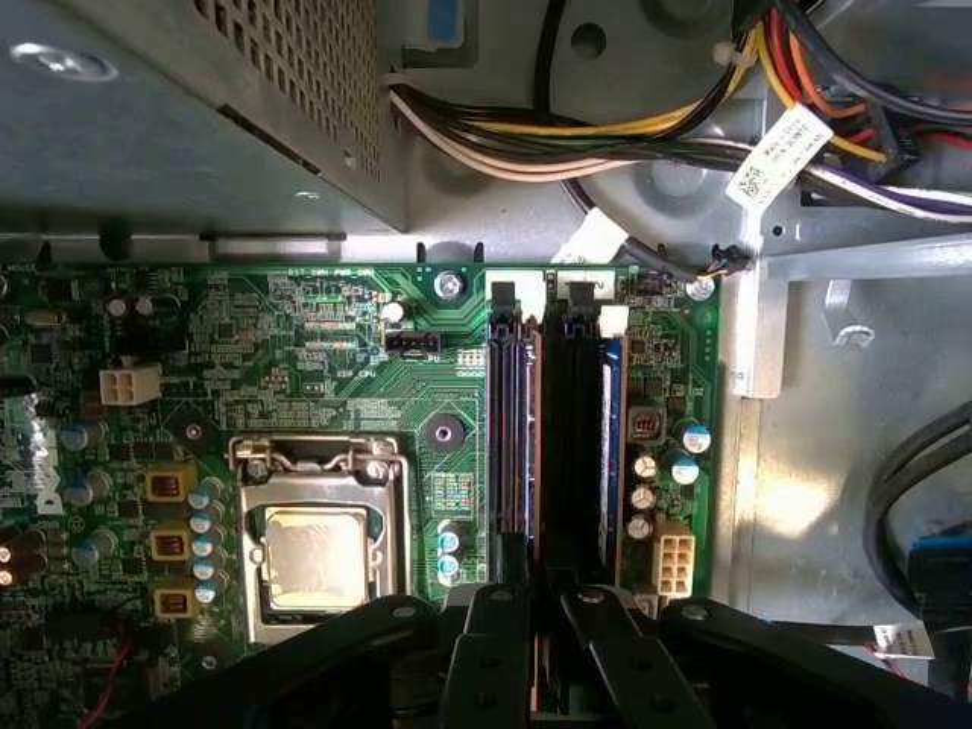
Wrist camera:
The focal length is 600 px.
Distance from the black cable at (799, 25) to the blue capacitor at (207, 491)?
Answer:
18.1 cm
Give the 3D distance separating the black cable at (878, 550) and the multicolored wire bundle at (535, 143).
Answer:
16.7 cm
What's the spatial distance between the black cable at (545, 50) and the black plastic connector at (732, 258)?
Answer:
8.0 cm
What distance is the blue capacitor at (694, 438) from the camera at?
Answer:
16.9 cm
